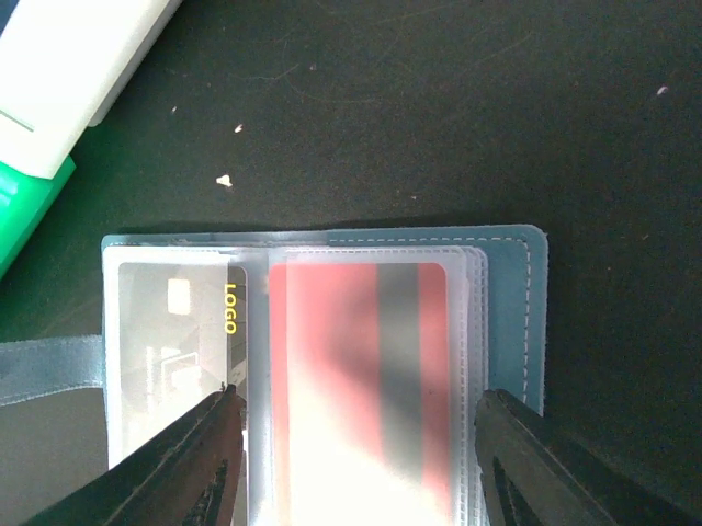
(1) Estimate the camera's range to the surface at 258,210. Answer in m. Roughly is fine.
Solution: 0.14m from the camera.
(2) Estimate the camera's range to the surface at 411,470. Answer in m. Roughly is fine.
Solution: 0.10m from the camera.
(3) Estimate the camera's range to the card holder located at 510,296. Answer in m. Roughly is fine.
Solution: 0.10m from the camera.
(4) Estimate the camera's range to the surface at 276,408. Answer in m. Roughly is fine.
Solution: 0.12m from the camera.
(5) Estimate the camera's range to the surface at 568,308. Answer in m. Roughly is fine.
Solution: 0.10m from the camera.
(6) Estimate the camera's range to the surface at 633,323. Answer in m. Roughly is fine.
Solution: 0.09m from the camera.
